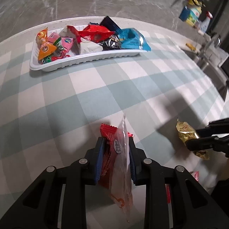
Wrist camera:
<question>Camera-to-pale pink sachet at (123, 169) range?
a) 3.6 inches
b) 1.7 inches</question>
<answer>a</answer>
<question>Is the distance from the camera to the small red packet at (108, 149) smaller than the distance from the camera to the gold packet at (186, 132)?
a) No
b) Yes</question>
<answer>b</answer>
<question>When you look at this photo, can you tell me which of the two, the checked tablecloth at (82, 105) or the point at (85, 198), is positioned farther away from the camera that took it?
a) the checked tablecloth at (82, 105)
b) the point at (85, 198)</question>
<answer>a</answer>
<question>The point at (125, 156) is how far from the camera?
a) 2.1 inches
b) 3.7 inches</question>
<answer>b</answer>
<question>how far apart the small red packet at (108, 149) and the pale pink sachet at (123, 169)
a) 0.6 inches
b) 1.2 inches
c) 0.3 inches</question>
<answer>b</answer>
